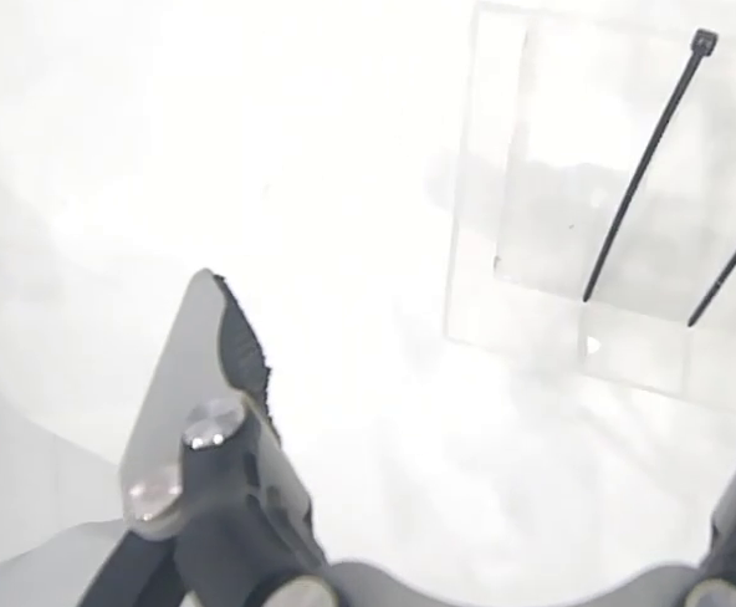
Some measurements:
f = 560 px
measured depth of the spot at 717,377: 167 millimeters
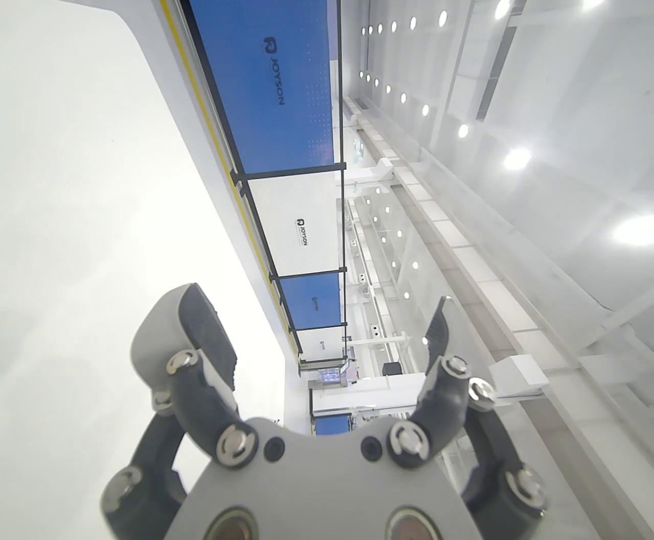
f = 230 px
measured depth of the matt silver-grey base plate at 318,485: 51 millimeters
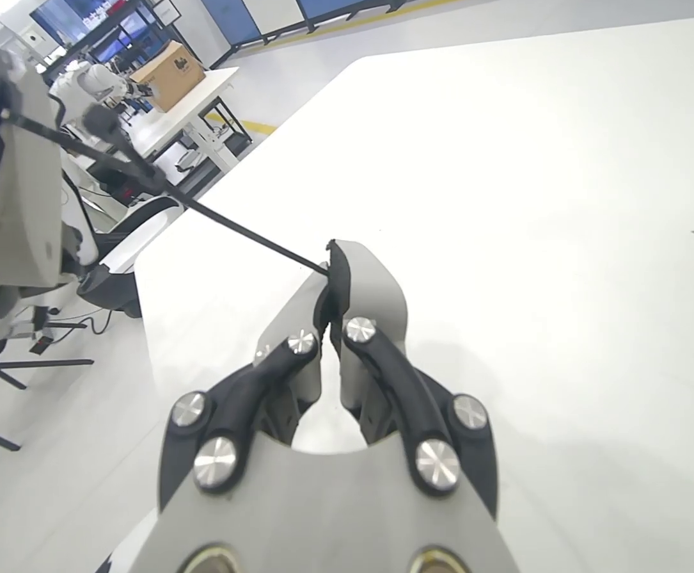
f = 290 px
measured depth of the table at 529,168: 228 millimeters
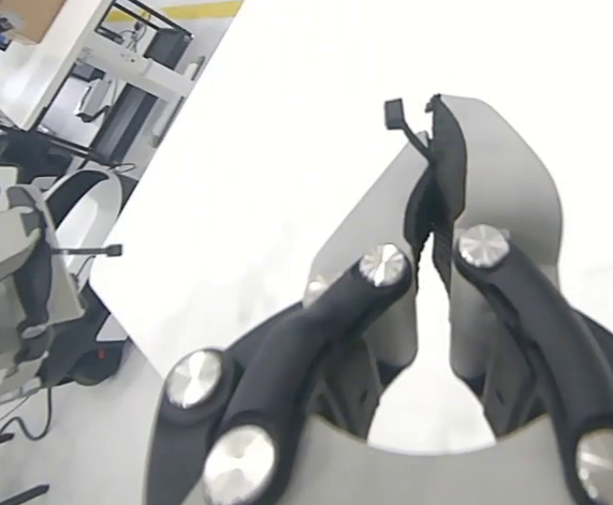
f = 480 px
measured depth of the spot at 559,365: 67 millimeters
